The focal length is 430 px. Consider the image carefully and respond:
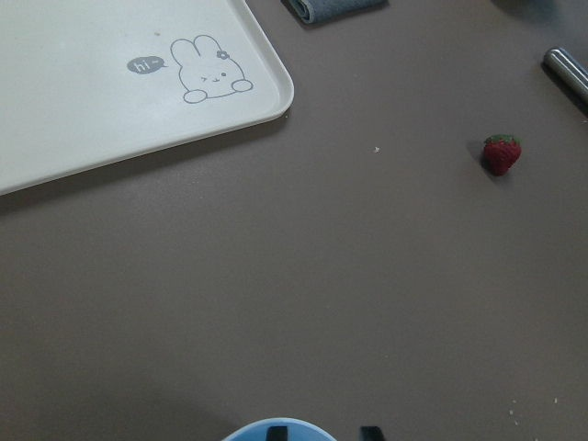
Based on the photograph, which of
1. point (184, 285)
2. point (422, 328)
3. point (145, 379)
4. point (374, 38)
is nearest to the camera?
point (145, 379)

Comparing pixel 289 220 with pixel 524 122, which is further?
pixel 524 122

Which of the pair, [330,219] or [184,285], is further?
[330,219]

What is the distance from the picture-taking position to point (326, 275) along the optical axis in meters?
0.308

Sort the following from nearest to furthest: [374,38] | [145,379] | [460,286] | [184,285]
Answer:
[145,379]
[184,285]
[460,286]
[374,38]

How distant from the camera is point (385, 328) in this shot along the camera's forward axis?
0.305m

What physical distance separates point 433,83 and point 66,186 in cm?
34.4

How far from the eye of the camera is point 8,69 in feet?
0.969

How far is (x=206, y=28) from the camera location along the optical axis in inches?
14.33

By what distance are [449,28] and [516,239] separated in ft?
0.826

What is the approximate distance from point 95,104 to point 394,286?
25.5 cm

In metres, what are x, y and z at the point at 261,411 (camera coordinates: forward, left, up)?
(0.258, 0.020, -0.114)

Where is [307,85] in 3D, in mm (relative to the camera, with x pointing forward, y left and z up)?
(375, -11, 120)

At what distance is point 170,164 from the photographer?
305 mm

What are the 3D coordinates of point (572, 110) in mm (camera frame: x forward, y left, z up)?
(483, -316, 127)

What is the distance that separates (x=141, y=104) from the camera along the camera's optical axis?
1.037 ft

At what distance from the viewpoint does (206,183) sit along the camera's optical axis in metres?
0.308

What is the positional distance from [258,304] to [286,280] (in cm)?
2.6

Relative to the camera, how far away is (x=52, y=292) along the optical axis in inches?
9.84

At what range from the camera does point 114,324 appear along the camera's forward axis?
25.3 centimetres

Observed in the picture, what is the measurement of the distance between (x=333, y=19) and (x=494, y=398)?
36.1cm

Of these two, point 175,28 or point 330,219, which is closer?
point 330,219

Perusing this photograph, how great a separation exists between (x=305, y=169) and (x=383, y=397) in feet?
0.574
